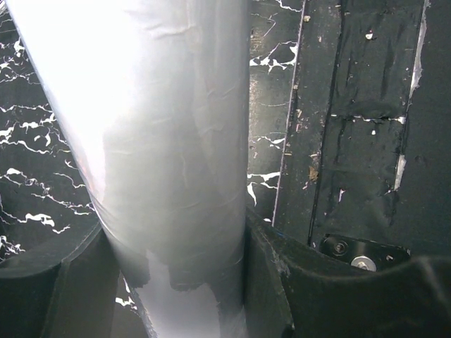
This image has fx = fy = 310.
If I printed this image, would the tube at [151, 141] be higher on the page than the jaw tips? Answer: Yes.
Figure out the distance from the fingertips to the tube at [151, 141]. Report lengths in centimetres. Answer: The gap is 7.9 cm.
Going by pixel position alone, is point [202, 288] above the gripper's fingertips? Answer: No.
